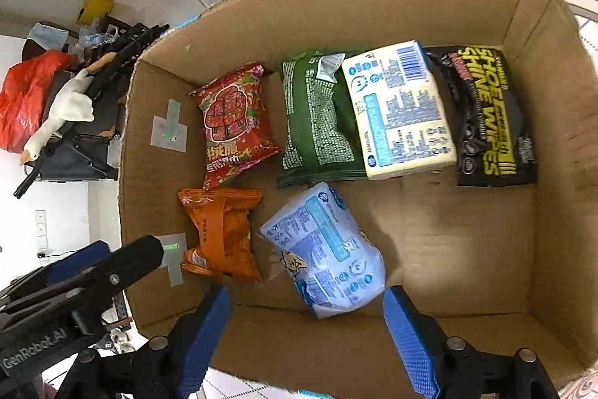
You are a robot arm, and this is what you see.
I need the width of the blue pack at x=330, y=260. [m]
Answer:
0.061 m.
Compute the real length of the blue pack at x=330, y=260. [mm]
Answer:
88 mm.
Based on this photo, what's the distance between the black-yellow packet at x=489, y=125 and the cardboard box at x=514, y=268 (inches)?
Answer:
4.3 in.
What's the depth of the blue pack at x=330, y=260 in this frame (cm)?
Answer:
17.6 cm.
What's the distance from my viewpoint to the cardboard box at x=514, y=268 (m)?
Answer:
0.157 m.
